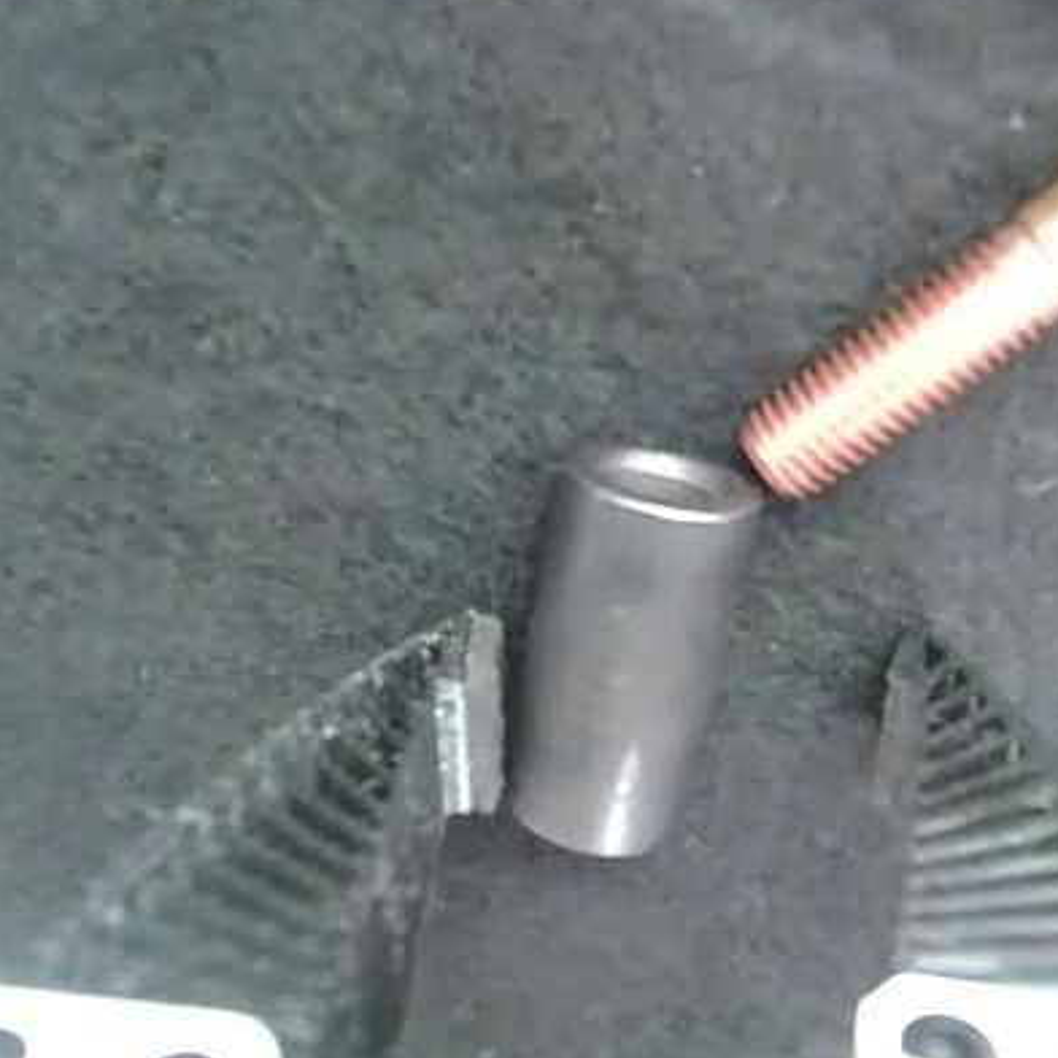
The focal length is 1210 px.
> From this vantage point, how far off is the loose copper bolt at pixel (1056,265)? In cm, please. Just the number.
10.3
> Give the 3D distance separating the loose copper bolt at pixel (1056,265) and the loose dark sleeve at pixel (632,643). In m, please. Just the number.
0.049
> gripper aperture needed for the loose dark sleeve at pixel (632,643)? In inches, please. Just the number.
0.7
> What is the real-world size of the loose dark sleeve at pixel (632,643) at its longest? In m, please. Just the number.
0.039
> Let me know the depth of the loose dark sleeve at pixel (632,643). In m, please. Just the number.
0.111
